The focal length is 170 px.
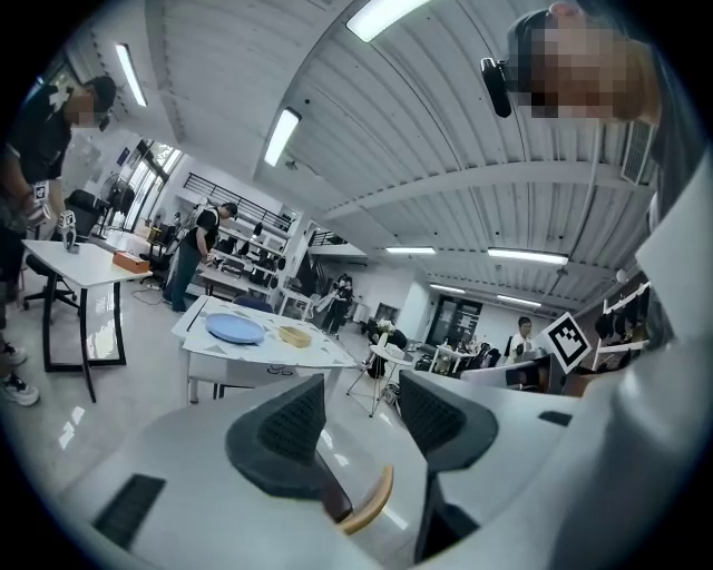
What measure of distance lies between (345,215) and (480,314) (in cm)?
506.0

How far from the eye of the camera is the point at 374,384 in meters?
2.258

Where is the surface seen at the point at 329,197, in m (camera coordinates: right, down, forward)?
(-0.629, -1.947, 3.269)

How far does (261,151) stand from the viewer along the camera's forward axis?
2.009m

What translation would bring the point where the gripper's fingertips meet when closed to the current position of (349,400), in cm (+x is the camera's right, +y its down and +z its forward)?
(-11.6, 117.3, 155.4)

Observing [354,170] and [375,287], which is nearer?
[354,170]

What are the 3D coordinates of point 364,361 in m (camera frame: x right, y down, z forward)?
(0.112, 1.383, 3.090)

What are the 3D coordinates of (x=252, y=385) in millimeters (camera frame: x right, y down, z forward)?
(-469, 424, 609)

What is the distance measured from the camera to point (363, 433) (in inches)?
47.40

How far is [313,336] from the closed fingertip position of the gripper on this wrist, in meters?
0.953

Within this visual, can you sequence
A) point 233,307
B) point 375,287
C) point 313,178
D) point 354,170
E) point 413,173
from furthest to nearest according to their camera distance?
1. point 375,287
2. point 313,178
3. point 354,170
4. point 413,173
5. point 233,307

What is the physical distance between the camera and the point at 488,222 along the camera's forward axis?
6.934 feet

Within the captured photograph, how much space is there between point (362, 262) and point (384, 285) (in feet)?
3.951

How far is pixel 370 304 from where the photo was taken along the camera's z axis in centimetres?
515.6

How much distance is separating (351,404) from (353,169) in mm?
3120

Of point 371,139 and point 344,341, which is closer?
point 371,139

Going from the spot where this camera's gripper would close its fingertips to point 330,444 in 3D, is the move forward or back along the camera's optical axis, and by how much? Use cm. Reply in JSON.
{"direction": "forward", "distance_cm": 86.2}

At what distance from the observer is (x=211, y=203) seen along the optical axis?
241.0 centimetres

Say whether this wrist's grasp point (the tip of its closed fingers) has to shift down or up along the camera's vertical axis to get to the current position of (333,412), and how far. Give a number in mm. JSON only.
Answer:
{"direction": "down", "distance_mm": 1112}

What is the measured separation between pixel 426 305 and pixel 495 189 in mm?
3942

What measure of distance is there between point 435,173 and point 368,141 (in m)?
0.908

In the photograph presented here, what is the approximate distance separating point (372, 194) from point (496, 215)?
197.5 centimetres

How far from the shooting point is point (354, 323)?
5202mm

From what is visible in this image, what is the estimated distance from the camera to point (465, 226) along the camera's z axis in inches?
98.35

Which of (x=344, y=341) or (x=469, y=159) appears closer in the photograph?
(x=469, y=159)

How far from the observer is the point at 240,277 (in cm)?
344.7

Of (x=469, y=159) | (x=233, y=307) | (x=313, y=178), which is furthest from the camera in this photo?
(x=313, y=178)
